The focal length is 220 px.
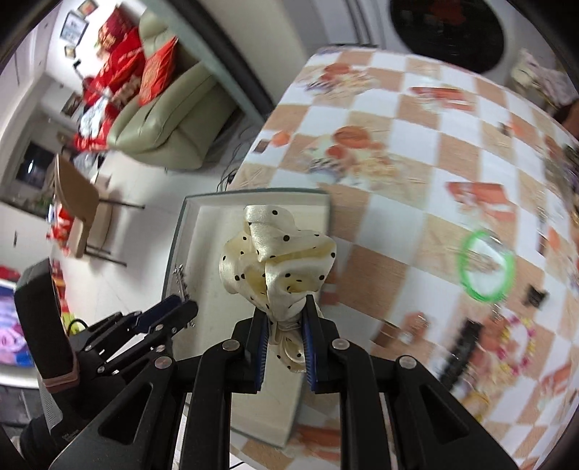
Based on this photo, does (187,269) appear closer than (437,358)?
No

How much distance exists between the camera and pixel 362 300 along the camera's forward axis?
21.8 centimetres

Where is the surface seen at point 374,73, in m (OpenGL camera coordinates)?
(0.155, 0.297, -0.271)

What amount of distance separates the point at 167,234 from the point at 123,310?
69.8 cm

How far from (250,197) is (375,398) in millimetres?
258

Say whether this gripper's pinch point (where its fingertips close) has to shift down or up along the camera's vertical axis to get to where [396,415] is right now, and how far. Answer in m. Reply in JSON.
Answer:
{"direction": "down", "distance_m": 0.017}

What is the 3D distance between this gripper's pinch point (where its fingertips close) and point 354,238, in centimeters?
13.9

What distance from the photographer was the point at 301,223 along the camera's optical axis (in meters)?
0.257

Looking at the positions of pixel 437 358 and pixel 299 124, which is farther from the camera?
pixel 299 124

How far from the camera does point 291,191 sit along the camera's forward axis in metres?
0.240

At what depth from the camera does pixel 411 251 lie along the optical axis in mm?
209

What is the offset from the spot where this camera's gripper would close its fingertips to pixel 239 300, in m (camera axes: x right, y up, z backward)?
(-0.056, -0.030, -0.136)

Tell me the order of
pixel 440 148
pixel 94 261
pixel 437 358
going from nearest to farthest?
pixel 437 358 → pixel 440 148 → pixel 94 261

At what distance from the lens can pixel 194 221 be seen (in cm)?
32.2

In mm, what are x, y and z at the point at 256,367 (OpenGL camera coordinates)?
(-10, -42, -70)

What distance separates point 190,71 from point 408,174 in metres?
0.984

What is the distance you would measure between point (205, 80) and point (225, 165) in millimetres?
509

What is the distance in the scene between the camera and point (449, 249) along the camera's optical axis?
19.1 centimetres

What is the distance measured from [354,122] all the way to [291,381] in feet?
1.130

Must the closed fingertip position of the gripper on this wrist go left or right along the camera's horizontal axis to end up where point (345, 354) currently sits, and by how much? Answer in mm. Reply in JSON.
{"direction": "right", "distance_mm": 20}

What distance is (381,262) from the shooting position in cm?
21.9

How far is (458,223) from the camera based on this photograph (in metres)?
0.191

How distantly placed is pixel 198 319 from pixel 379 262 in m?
0.243

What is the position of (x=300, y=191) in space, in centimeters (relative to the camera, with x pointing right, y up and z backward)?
(1.8, 6.0, -23.5)

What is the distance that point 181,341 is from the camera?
0.285 metres

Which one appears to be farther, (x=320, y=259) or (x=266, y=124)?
(x=266, y=124)

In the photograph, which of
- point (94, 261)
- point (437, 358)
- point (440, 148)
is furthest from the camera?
point (94, 261)
